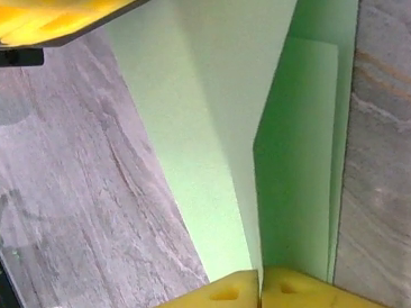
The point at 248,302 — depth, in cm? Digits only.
7.6
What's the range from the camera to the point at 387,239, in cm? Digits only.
7.2
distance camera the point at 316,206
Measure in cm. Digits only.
8.5
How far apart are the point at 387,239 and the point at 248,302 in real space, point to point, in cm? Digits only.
2.6
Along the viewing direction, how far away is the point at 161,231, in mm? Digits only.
142
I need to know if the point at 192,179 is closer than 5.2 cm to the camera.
no
